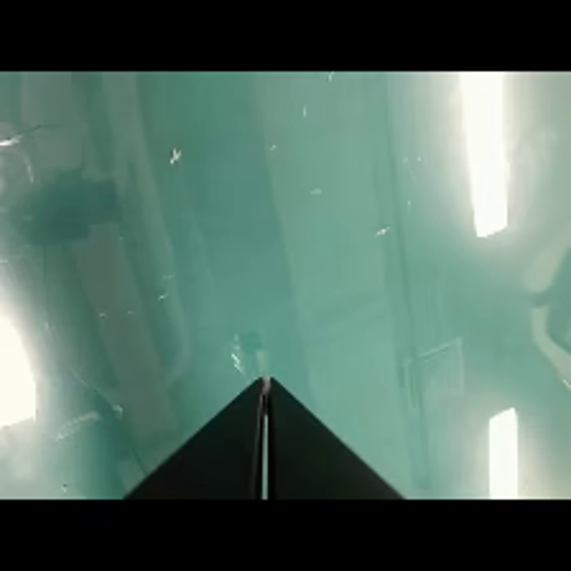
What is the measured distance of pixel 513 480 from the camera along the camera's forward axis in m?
0.48

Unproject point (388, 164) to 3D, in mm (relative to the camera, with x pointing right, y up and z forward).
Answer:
(67, 72, 337)

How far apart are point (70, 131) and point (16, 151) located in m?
0.02

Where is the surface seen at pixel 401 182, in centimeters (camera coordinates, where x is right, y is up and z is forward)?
(7.6, 6.4, 34.4)

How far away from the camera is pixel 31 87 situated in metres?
0.26

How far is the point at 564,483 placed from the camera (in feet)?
1.64

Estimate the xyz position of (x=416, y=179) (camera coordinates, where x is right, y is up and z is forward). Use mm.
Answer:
(85, 66, 347)

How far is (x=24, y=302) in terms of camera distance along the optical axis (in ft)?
0.94

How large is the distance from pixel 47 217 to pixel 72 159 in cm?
2.9

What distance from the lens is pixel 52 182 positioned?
0.28 meters

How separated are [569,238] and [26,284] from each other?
337mm

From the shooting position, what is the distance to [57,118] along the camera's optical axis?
0.877 ft

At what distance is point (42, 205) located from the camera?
0.28 meters

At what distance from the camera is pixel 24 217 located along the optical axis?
27.6 centimetres

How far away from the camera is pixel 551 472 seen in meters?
0.49
